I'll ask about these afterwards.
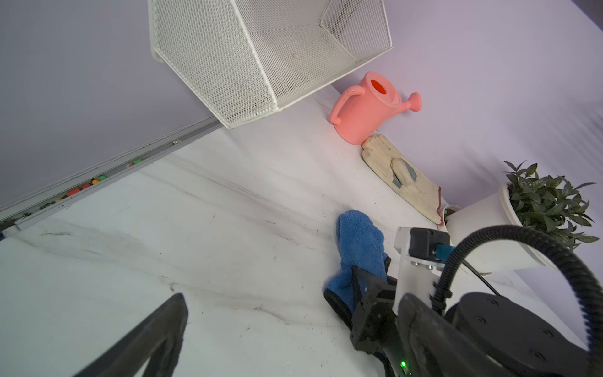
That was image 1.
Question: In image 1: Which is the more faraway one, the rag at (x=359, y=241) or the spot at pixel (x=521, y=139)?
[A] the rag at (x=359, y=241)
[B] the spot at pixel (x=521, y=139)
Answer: B

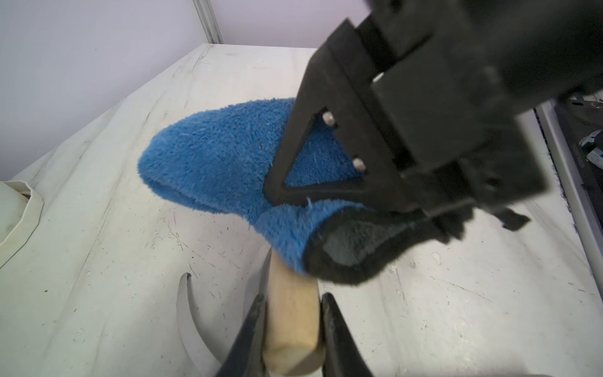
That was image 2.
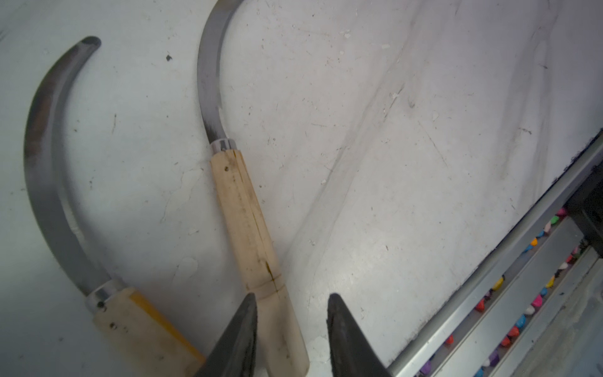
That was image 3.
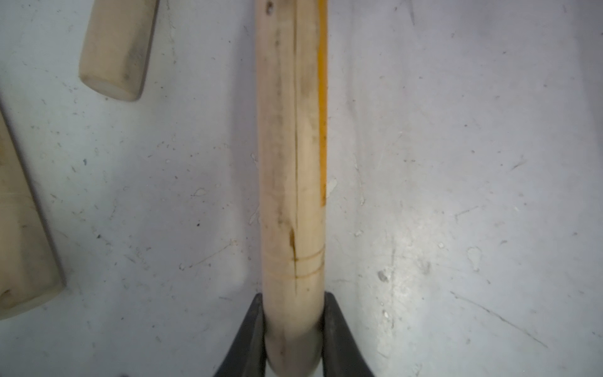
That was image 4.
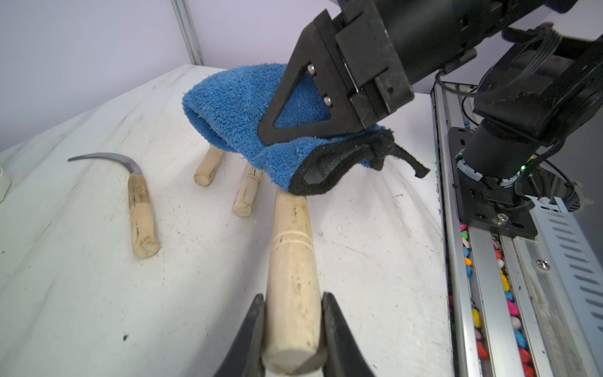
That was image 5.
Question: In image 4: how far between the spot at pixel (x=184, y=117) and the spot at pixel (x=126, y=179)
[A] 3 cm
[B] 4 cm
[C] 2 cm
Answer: B

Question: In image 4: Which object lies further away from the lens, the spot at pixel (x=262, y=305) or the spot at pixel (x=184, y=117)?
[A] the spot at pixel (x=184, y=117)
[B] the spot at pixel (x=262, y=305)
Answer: A

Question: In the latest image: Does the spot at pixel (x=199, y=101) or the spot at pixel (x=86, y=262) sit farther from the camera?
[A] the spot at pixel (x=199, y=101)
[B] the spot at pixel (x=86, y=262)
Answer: B

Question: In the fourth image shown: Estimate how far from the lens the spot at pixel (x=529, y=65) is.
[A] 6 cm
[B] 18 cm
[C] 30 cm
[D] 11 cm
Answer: D

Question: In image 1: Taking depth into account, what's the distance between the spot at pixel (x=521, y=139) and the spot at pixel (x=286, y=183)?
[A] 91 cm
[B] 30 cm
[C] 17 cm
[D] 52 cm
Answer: D

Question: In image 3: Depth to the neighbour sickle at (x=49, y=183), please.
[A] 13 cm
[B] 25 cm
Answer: A

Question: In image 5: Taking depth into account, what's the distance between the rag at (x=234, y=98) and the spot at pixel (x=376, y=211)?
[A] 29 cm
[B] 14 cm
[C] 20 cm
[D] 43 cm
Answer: C

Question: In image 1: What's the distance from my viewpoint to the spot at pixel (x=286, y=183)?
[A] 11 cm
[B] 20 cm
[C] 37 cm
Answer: C

